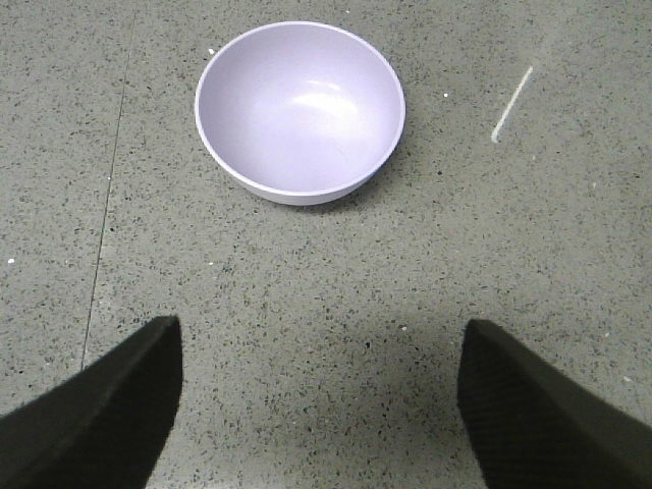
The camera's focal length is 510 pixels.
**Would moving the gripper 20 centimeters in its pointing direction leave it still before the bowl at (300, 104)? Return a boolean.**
True

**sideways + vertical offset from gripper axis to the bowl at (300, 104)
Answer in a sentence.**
Correction is 1.6 centimeters left and 2.2 centimeters up.

